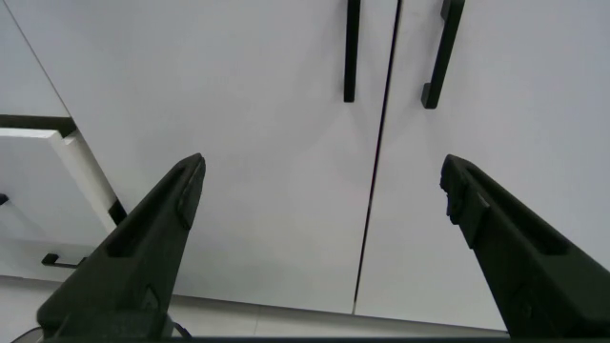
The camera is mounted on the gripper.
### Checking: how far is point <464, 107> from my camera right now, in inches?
The depth is 13.9 in.

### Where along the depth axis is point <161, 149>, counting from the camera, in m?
Its depth is about 0.431 m.

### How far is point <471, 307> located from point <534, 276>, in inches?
Best guess: 24.8 in.

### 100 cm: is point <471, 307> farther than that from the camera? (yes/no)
no

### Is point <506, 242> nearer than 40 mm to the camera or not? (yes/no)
no

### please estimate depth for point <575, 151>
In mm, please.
372 mm from the camera.

